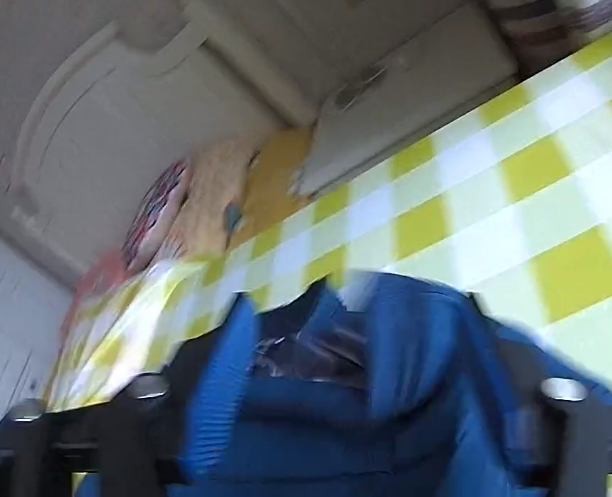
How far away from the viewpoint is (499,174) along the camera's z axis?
0.325 metres

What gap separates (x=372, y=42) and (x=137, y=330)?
84.3 cm

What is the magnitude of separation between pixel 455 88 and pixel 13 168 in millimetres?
1665

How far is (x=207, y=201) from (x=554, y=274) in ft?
3.119

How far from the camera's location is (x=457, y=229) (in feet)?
1.082

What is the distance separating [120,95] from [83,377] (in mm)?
886

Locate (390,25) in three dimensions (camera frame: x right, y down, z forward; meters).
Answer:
(0.198, -0.540, 0.950)

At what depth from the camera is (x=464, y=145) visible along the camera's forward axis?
378mm

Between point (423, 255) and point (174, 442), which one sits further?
point (423, 255)

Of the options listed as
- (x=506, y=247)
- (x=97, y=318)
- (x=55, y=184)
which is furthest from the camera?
(x=55, y=184)

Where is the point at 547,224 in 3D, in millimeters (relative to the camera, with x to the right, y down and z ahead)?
(163, -13, 265)

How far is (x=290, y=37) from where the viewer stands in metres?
1.015

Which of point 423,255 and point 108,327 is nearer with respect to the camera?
point 423,255

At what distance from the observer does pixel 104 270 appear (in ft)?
5.181

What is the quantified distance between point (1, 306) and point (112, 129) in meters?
1.257

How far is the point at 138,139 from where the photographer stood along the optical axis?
1.297 metres

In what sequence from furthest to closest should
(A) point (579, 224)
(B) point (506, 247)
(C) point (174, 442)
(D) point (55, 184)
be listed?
(D) point (55, 184) > (B) point (506, 247) > (A) point (579, 224) > (C) point (174, 442)

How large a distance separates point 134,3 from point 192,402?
4.007 feet

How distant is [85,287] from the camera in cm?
171.1

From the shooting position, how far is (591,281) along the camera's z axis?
219mm

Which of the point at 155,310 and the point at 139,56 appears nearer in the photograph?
the point at 155,310

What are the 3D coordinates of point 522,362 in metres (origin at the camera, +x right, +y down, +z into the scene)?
(0.046, 0.026, 0.085)

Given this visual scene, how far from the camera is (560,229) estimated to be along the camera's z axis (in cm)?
25.4
